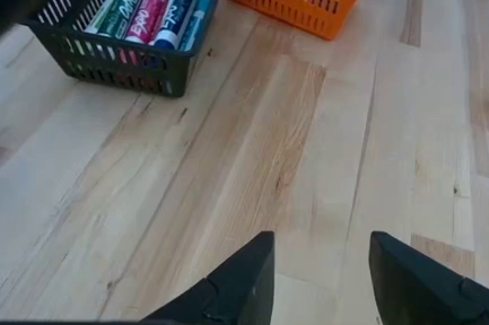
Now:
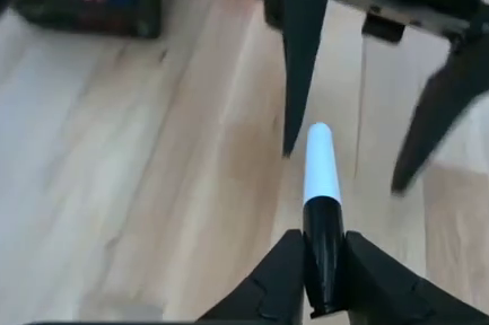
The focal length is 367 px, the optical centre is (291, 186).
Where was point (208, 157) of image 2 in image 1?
[211, 211]
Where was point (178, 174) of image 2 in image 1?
[182, 224]
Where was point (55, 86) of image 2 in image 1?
[84, 132]
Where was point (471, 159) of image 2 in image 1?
[460, 236]
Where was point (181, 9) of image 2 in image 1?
[205, 72]
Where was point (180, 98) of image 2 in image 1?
[193, 153]
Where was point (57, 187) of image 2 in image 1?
[70, 226]
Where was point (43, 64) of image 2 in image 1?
[76, 112]
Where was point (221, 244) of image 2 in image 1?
hidden
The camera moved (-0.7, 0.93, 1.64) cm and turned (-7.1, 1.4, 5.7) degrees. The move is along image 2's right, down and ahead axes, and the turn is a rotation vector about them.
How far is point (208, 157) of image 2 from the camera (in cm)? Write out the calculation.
Same point in image 1: (211, 211)
Lens distortion: small
Corrected for the turn = (211, 211) rotated by (7.1, -1.4, -5.7) degrees = (202, 174)
Shift in y = 174 − 157 = 17 px
Pixels from centre = 174 − 186 = -12 px
Depth = (focal length × move down − pixels from centre × move ahead) ÷ shift = (367 × 0.93 − (-12) × 1.64) ÷ 17 = (341.31 − (-19.68)) ÷ 17 = 360.99 ÷ 17 = 21.2 cm
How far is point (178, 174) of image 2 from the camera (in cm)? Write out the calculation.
Same point in image 1: (182, 224)
Lens distortion: small
Corrected for the turn = (182, 224) rotated by (7.1, -1.4, -5.7) degrees = (175, 190)
Shift in y = 190 − 174 = 16 px
Pixels from centre = 190 − 186 = 4 px
Depth = (focal length × move down − pixels from centre × move ahead) ÷ shift = (367 × 0.93 − 4 × 1.64) ÷ 16 = (341.31 − 6.56) ÷ 16 = 334.75 ÷ 16 = 20.9 cm
